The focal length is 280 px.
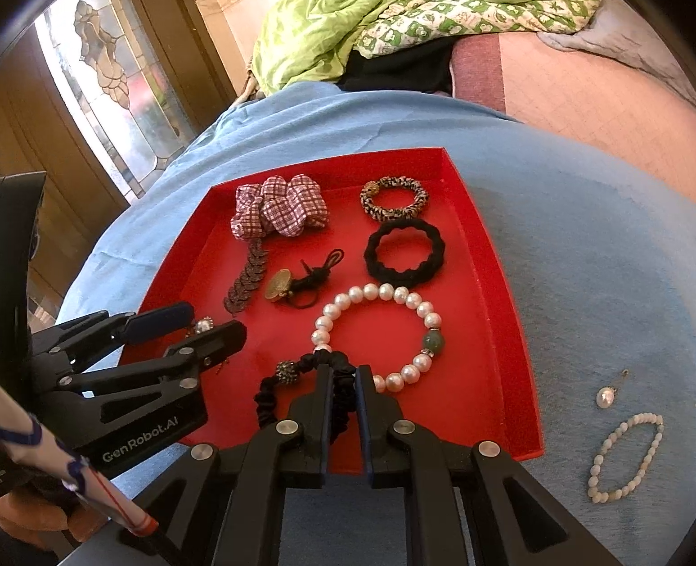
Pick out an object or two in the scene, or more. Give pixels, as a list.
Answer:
- pearl bracelet (377, 333)
- black ruffled band (301, 368)

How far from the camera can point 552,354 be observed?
0.12 m

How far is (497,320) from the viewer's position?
0.13m

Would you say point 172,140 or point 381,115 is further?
point 172,140

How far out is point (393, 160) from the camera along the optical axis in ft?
0.76

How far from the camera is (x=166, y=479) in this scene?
43 mm

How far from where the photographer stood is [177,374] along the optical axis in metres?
0.10

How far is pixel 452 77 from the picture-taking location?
411 millimetres

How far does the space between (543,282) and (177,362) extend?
0.703 feet

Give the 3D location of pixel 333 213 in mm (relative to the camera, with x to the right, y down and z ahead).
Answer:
(-12, -59, 232)

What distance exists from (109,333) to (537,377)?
0.25 m

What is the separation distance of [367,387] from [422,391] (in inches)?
1.94

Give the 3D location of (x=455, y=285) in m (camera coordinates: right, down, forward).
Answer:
(0.067, 0.001, 0.164)

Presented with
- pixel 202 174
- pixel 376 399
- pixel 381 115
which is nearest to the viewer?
pixel 376 399

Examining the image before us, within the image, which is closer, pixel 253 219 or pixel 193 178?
pixel 253 219

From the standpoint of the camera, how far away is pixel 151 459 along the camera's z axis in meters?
0.12

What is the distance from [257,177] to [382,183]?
120 millimetres

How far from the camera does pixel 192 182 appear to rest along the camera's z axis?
34.4 centimetres
